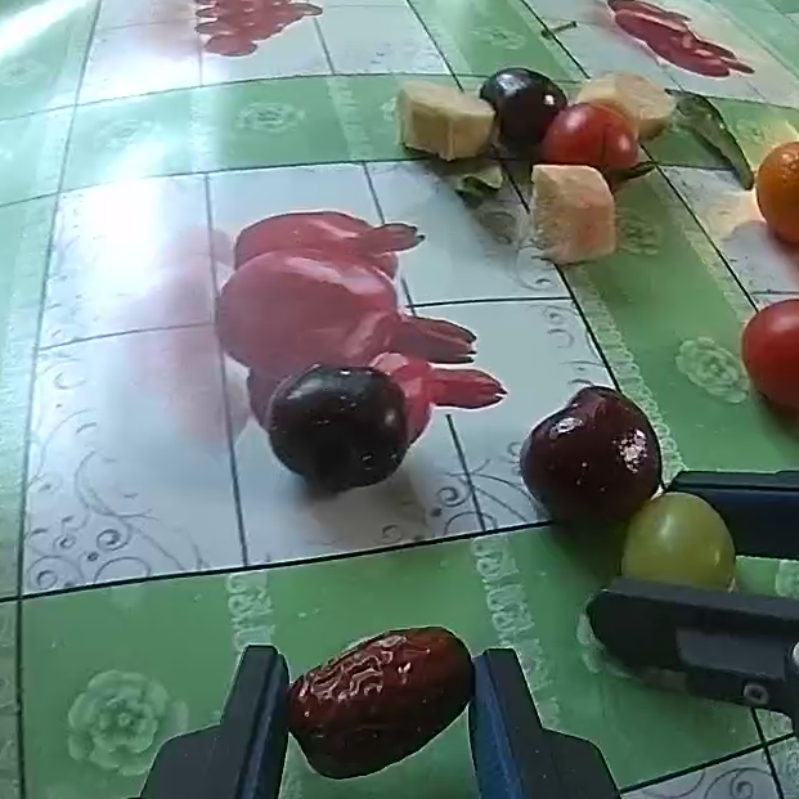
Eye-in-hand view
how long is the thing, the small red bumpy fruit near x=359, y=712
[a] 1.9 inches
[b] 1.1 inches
[b]
